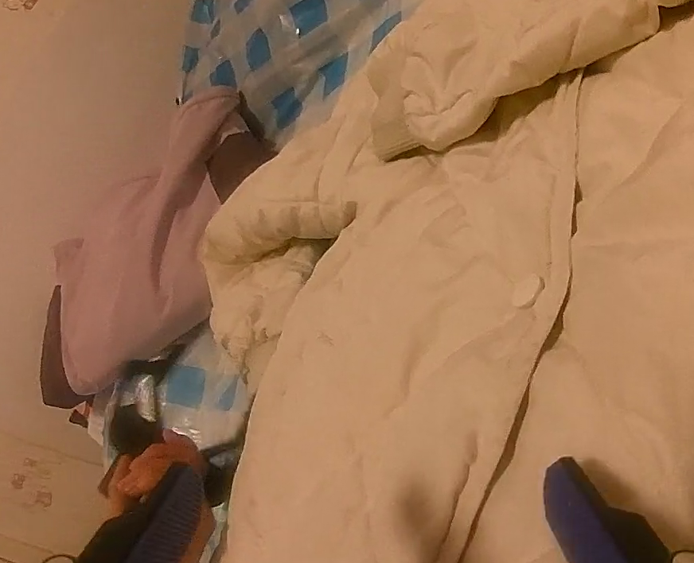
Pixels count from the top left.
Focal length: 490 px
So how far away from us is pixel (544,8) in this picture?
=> ~185 millimeters
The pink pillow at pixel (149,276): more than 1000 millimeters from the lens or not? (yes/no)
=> no
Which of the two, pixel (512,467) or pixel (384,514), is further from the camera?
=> pixel (384,514)
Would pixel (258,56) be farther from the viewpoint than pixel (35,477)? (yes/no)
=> no
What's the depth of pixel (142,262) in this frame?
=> ~631 millimeters
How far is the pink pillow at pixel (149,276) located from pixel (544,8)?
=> ~575 millimeters
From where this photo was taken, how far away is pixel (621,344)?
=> ~127 millimeters
